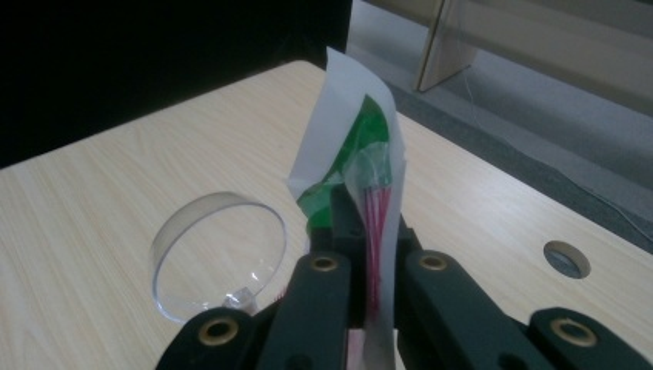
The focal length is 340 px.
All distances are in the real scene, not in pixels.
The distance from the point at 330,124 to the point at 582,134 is 192.6 centimetres.
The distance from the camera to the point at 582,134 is 158.5 centimetres.
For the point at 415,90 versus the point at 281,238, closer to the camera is the point at 281,238.
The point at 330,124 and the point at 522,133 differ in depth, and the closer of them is the point at 330,124.
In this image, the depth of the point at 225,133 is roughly 47.7 centimetres.
